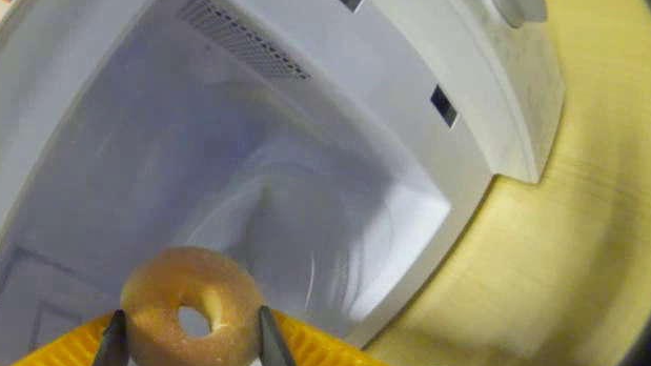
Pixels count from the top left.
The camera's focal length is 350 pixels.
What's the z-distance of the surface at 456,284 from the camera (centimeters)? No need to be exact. Close to 21 cm.
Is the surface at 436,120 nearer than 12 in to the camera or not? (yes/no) yes
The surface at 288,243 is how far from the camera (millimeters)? Approximately 258 mm.
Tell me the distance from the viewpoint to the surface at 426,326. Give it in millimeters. Roughly 212 mm from the viewpoint.
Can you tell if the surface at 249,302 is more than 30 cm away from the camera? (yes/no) no
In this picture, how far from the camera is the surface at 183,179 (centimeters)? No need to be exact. Somewhere near 30 cm.
